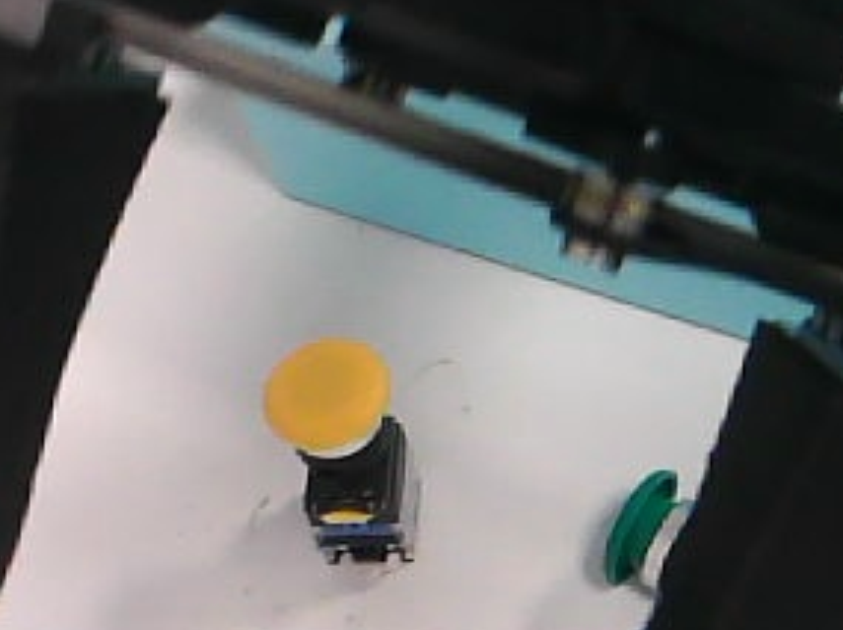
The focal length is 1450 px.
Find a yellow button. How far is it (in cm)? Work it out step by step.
Location: (329, 388)
Endpoints: (264, 394), (388, 394)
Size in the image = 388 - 264 = 124 px
Real size ≈ 3.6 cm
Distance = focal length · real size / size in the image = 1450 · 3.6 / 124 = 42.1 cm
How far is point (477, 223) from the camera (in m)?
0.508
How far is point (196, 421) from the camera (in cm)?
51.0
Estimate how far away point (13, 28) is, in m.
0.145
